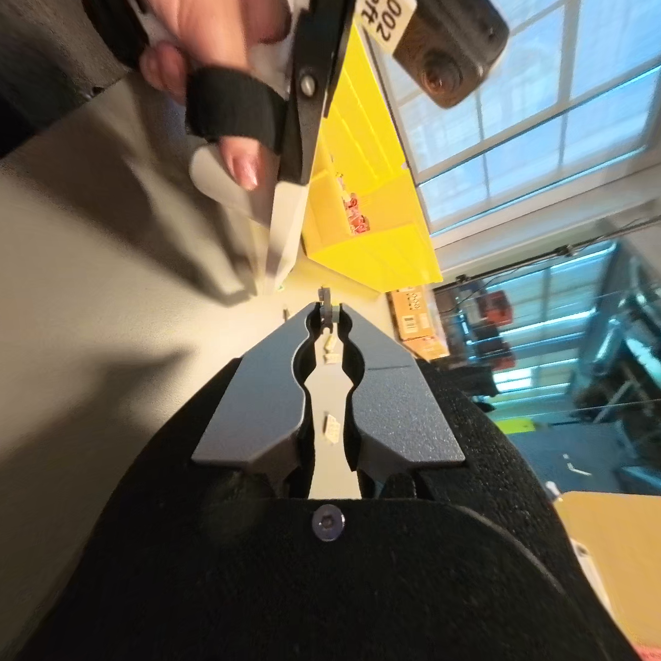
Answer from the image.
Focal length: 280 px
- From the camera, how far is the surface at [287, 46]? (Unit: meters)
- About 0.121 m
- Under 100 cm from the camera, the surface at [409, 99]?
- No
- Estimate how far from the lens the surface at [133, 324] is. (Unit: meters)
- About 0.112 m
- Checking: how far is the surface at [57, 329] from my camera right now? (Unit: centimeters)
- About 9.0 cm
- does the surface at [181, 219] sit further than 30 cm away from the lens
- No
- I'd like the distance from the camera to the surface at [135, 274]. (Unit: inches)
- About 4.6 in
